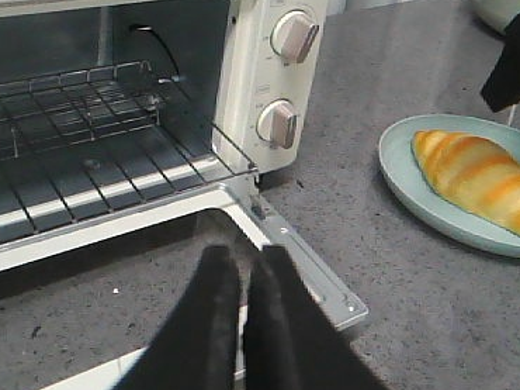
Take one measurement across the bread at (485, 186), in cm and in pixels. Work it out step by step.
Real size ≈ 6.5 cm
Edges: (473, 212), (505, 149)
Apparent size = √((505 - 473)² + (212 - 149)²) = 71 px
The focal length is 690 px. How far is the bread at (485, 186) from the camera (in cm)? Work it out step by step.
Distance = focal length · real size / apparent size = 690 · 6.5 / 71 = 63.2 cm
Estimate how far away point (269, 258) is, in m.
0.106
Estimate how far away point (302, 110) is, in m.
0.543
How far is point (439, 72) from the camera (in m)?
0.839
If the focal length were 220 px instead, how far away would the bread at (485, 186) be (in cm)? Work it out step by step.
Distance = focal length · real size / apparent size = 220 · 6.5 / 71 = 20.1 cm
